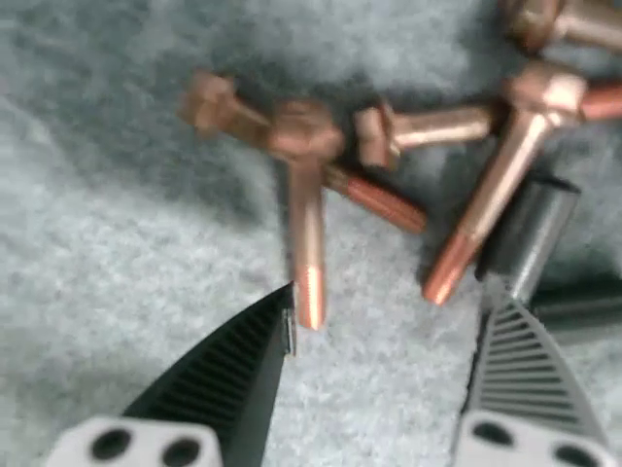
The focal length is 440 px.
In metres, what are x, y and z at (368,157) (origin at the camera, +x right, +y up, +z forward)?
(0.015, 0.020, 0.117)

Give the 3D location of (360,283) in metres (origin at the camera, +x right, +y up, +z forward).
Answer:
(0.016, -0.017, 0.145)

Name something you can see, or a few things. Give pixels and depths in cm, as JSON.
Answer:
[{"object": "loose sleeve", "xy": [530, 229], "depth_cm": 12.2}, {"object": "grey carpet", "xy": [118, 244], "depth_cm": 13.9}]

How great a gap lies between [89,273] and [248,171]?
0.064 m

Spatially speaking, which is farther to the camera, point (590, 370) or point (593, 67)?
point (590, 370)

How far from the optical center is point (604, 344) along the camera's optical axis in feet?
0.502

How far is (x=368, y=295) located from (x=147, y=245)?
2.90 inches

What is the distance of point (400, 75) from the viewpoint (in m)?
0.119

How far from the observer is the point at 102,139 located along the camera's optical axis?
127 mm

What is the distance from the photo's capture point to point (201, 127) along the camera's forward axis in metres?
0.118

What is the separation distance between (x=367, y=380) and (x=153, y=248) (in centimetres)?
8.9

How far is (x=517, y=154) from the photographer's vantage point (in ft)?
0.366

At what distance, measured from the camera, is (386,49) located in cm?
11.6

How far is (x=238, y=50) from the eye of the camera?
0.117 m

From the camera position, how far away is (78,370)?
6.34 inches

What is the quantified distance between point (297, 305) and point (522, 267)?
69mm

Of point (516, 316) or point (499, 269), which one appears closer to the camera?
point (516, 316)
